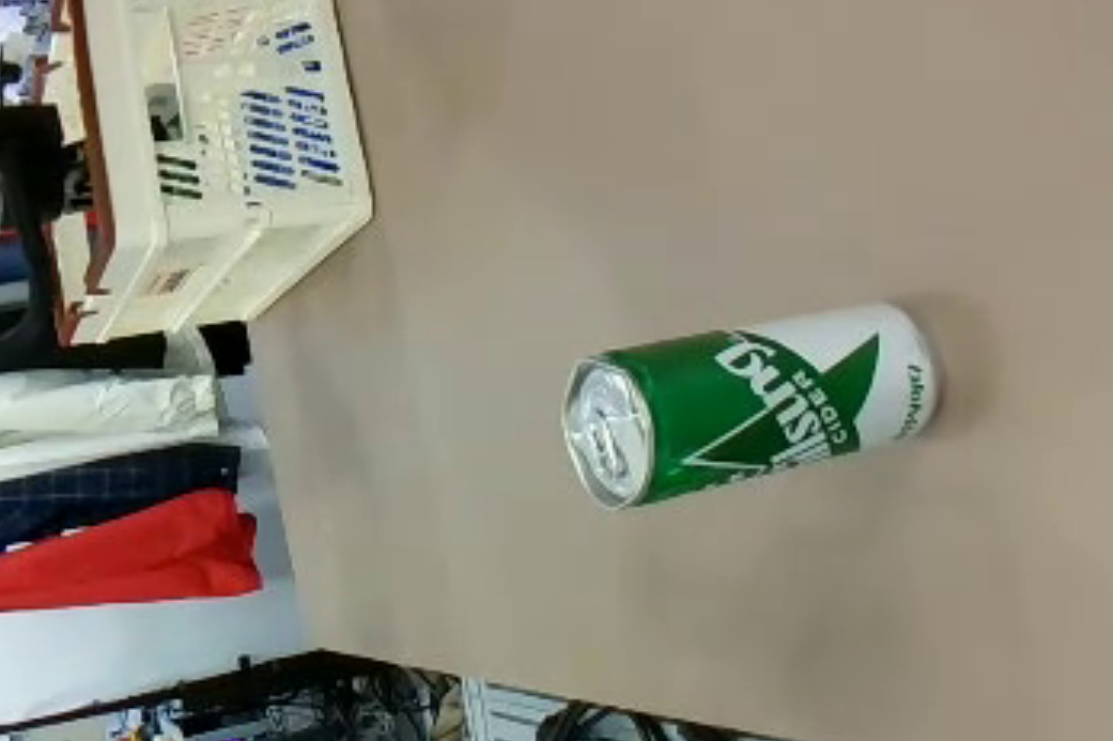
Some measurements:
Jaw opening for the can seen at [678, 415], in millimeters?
46 mm.
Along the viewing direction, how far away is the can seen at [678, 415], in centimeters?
34.7 cm.
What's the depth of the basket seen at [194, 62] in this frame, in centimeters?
80.1 cm.
